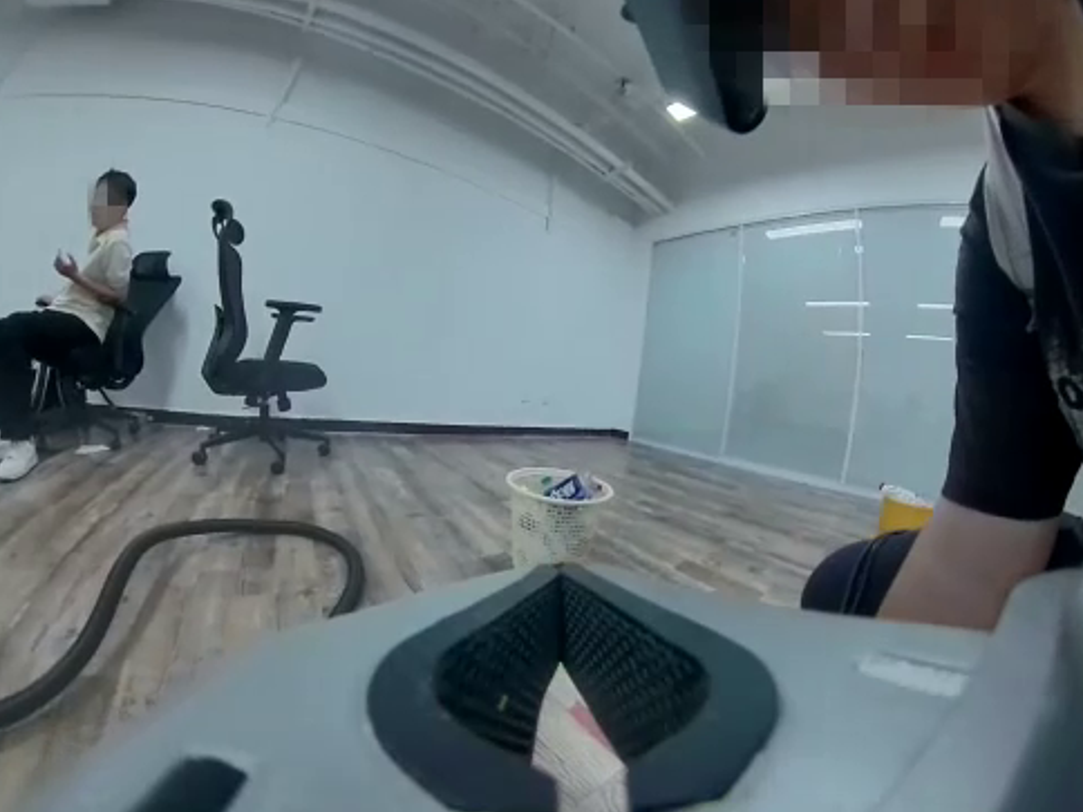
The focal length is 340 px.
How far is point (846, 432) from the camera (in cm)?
222.9
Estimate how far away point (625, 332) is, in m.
3.835
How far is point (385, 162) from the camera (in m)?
2.140
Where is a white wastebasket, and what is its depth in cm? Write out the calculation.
Position in the image: (556, 506)
Opposite edges: (511, 520), (598, 515)
Apparent size = √((598 - 511)² + (520 - 515)²) = 87 px
Real size ≈ 20.3 cm
Distance from the camera = focal length × real size / apparent size = 340 × 20.3 / 87 = 79.3 cm
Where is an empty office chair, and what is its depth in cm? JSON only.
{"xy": [283, 376], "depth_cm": 134.4}
